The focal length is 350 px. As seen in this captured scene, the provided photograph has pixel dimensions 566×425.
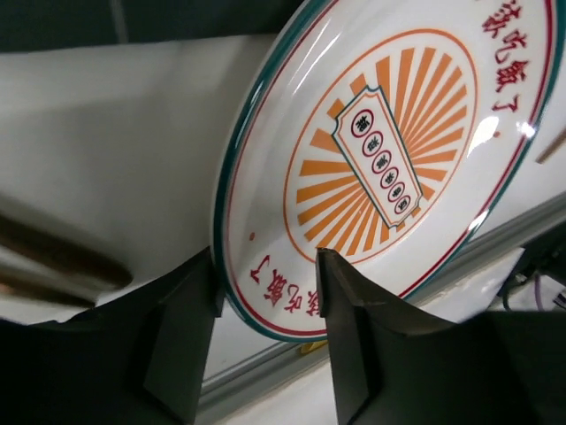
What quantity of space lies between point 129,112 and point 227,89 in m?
0.03

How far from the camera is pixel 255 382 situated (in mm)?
236

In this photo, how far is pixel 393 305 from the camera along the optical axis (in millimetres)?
85

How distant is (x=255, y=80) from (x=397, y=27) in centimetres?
6.2

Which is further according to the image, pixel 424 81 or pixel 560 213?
pixel 560 213

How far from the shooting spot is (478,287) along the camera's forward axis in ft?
1.18

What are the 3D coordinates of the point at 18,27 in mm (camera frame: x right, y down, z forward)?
(-60, -42, 78)

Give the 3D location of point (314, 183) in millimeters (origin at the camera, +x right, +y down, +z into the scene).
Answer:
(13, -14, 149)

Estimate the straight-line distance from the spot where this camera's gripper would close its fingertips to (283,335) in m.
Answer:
0.05

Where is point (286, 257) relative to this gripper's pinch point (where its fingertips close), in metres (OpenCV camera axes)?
(0.007, 0.002, 0.011)

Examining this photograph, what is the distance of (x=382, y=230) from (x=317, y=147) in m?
0.08

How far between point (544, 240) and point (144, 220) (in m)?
0.44

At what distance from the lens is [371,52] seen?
127mm

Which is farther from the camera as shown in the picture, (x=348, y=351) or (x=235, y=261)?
(x=235, y=261)

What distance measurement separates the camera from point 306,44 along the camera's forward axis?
10.8cm

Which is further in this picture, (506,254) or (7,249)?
(506,254)

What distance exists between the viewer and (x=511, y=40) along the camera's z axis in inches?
6.20

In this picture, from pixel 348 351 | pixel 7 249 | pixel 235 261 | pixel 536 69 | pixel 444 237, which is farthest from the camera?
pixel 444 237

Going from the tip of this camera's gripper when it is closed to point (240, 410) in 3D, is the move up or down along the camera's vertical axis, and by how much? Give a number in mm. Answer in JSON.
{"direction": "down", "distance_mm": 114}

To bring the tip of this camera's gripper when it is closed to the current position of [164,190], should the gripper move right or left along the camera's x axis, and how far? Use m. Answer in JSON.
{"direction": "left", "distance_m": 0.035}

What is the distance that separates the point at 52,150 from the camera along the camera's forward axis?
96 mm

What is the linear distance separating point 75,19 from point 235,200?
6.6 cm

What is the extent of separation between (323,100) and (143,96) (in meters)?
0.06

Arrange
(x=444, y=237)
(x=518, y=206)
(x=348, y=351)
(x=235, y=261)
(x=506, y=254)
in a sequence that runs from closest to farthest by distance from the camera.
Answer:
(x=348, y=351), (x=235, y=261), (x=444, y=237), (x=518, y=206), (x=506, y=254)

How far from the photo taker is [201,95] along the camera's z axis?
4.32 inches

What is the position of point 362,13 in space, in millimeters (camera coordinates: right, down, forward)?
(26, -67, 114)

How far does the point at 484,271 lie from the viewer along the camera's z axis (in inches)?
13.42
